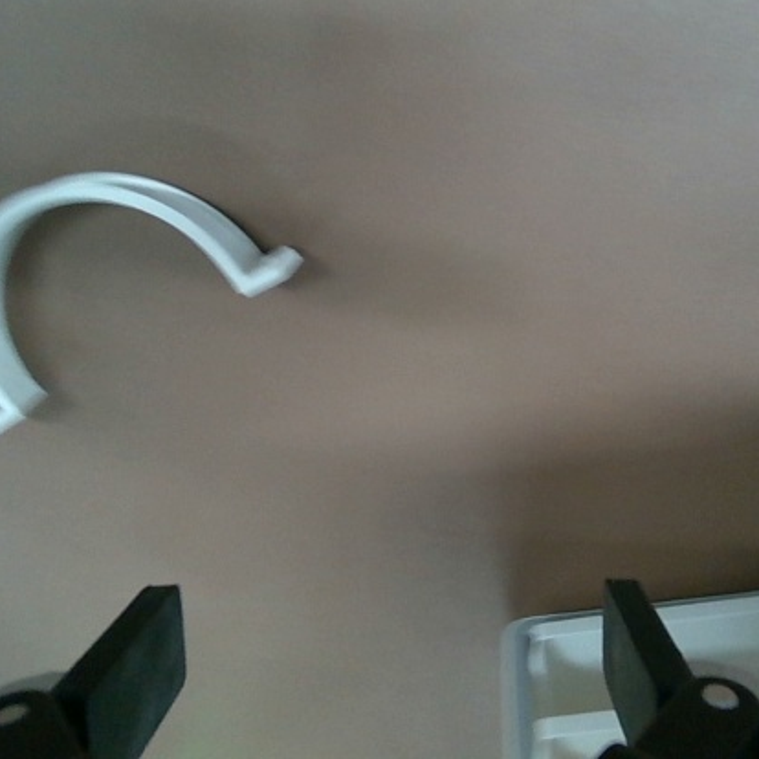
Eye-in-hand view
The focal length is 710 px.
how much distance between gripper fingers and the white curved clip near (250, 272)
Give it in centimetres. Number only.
21.2
